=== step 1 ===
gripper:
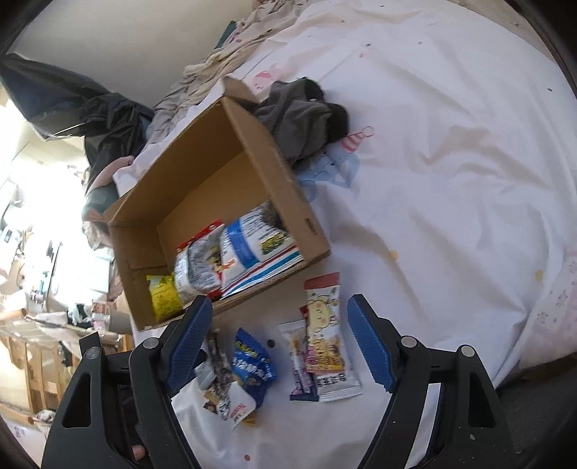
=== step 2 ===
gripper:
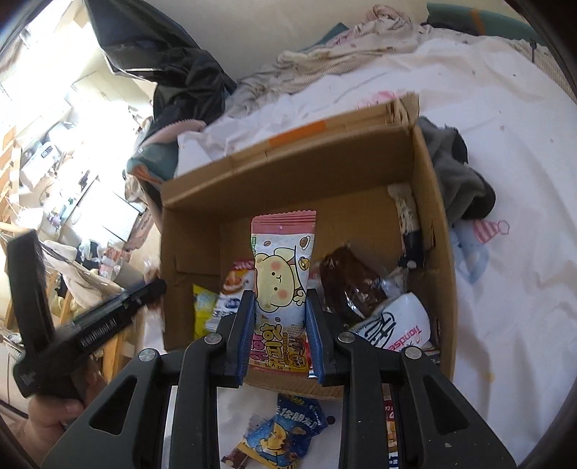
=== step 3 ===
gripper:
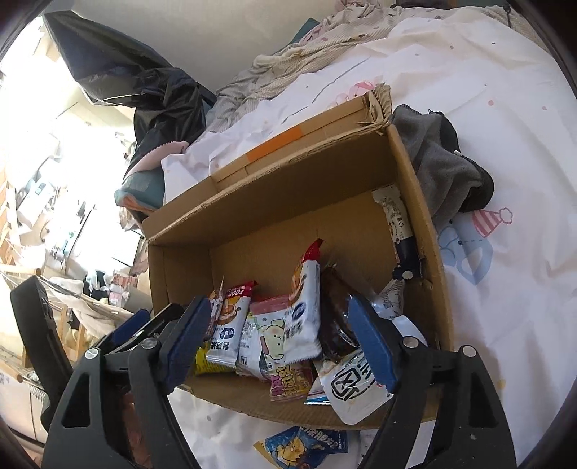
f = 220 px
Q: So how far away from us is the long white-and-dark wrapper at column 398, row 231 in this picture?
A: 0.177 metres
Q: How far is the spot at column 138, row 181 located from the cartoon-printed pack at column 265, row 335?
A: 0.538 metres
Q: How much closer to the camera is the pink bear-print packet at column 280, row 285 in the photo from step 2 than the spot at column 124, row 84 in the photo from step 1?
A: 0.895 metres
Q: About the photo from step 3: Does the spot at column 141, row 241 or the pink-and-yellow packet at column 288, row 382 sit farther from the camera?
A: the spot at column 141, row 241
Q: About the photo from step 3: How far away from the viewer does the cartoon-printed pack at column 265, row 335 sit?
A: 0.177 metres
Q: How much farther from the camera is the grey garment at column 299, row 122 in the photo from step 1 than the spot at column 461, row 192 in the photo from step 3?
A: 0.100 metres
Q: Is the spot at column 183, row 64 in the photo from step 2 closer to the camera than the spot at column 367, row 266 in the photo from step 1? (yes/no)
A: no
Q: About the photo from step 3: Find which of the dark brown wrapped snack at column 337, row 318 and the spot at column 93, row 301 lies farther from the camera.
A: the spot at column 93, row 301
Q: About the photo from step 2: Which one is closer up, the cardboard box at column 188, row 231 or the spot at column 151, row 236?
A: the cardboard box at column 188, row 231
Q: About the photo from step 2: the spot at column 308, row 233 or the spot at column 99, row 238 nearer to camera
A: the spot at column 308, row 233
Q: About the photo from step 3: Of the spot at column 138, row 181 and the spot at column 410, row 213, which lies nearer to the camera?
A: the spot at column 410, row 213
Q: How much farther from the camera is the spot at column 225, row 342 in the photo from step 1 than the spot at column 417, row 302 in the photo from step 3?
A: 0.098 metres
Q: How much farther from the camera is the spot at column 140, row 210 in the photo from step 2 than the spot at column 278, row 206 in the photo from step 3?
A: 2.282 metres
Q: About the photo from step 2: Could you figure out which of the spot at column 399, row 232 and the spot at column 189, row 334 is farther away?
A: the spot at column 189, row 334
